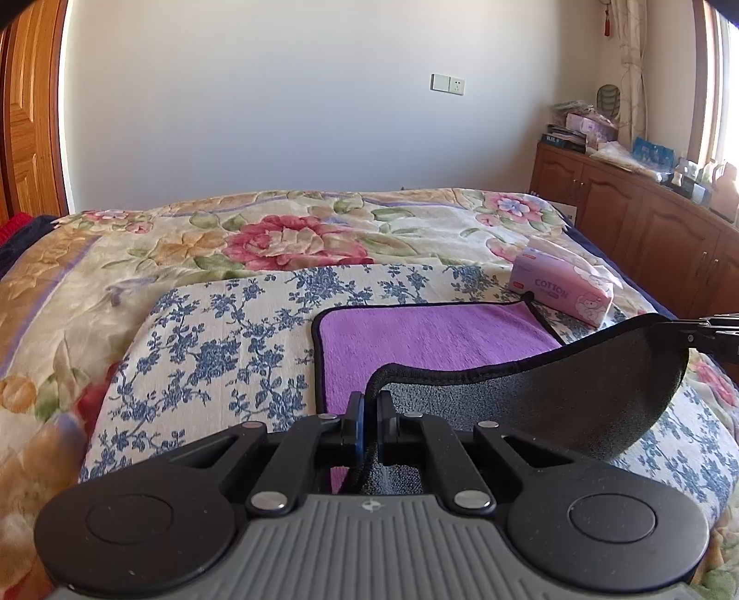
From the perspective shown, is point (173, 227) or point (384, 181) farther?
point (384, 181)

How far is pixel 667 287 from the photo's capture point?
95.2 cm

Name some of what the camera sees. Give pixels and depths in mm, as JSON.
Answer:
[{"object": "purple towel", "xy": [429, 336], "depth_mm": 372}, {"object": "pink tissue pack", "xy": [560, 288], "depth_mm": 435}, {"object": "wooden cabinet", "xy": [647, 216], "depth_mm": 1005}]

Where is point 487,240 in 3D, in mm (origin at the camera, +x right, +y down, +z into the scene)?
(249, -173, 709)

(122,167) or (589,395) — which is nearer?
(589,395)

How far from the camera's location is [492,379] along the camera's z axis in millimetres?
191

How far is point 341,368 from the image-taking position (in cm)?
31.9

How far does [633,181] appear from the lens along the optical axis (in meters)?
1.039

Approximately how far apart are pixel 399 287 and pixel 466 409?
31.0cm

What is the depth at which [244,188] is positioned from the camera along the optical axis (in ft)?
4.836

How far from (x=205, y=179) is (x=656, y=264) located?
199.9cm

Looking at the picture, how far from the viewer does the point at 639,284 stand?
1.099 meters

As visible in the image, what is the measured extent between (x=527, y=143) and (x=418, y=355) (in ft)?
5.963

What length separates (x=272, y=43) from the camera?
3.602 feet

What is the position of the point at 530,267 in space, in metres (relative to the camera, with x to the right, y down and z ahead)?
(0.226, -0.075, 0.453)

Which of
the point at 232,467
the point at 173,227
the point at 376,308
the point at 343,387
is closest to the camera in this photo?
the point at 232,467

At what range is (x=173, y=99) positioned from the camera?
3.694ft

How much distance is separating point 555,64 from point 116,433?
225.9cm
